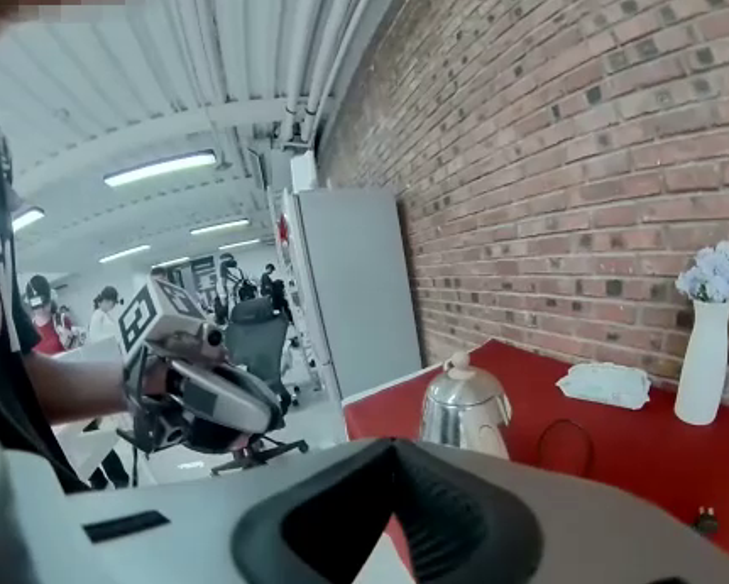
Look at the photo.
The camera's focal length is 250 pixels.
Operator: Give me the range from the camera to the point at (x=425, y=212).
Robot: 118.1cm
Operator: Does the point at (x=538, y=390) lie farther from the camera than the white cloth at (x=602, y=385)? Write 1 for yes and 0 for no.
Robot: 1
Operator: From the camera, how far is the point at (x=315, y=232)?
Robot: 118.9cm
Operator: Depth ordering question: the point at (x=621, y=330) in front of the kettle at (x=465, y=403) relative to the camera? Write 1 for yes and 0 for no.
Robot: 0
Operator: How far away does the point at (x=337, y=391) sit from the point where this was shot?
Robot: 124.4cm
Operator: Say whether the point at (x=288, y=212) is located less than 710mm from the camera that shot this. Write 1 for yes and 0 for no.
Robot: 0
